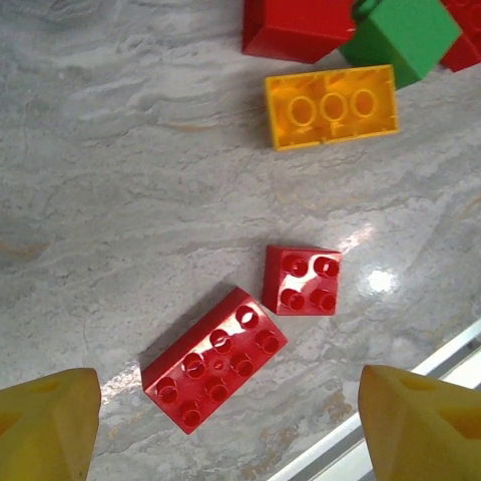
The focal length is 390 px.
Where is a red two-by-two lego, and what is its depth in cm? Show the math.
Location: (302, 280)
Edge pixels: (263, 279), (337, 283)
Apparent size = √((337 - 263)² + (283 - 279)²) = 74 px
Physical size ≈ 3.6 cm
Depth = focal length · physical size / apparent size = 390 · 3.6 / 74 = 19.0 cm
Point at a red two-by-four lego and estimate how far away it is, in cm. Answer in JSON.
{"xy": [212, 359], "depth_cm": 17.9}
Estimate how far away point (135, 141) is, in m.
0.179
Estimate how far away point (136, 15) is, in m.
0.174
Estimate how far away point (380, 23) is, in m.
0.171
